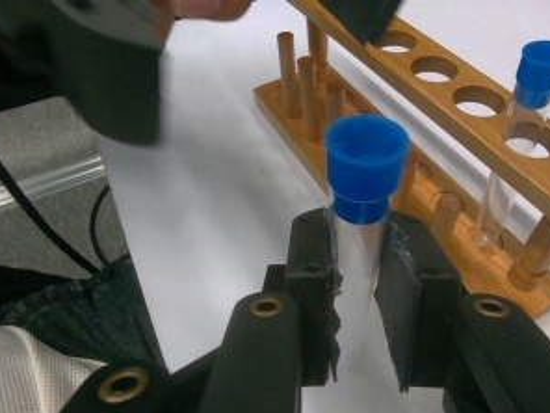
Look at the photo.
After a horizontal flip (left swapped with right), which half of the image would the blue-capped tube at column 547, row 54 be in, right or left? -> left
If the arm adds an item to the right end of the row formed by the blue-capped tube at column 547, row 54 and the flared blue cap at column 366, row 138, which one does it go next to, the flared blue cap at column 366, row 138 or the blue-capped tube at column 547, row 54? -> the blue-capped tube
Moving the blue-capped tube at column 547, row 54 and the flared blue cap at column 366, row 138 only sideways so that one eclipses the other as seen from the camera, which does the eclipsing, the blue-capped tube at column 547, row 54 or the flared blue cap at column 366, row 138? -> the flared blue cap
